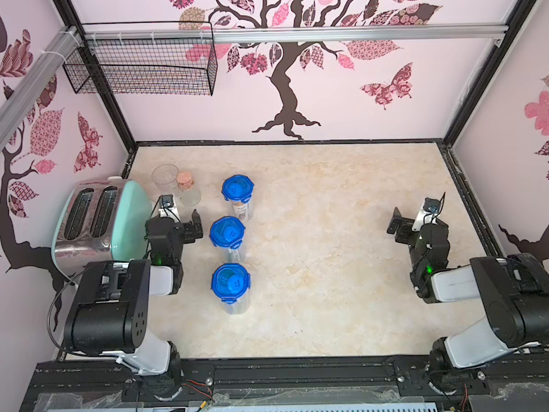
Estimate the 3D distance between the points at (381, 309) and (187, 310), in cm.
50.0
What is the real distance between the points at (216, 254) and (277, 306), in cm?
21.7
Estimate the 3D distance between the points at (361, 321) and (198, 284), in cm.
43.9
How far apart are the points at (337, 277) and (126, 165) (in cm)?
85.2
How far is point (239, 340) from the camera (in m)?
0.815
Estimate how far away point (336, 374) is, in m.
0.779
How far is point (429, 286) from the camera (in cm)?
70.5
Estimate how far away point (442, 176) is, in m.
1.140
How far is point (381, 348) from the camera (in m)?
0.808
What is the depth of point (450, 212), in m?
1.049
